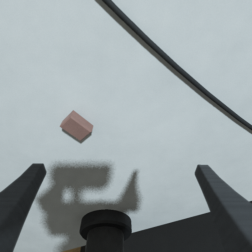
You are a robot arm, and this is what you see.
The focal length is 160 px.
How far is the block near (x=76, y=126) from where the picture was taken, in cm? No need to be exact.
I'd say 16 cm.
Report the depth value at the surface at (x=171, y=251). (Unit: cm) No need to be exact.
Around 49 cm.
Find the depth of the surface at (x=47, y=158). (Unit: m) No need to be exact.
The depth is 0.20 m.
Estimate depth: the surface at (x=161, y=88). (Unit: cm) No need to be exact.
15 cm, roughly.
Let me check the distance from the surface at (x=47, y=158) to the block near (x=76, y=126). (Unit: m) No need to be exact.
~0.08 m
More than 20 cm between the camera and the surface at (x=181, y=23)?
no
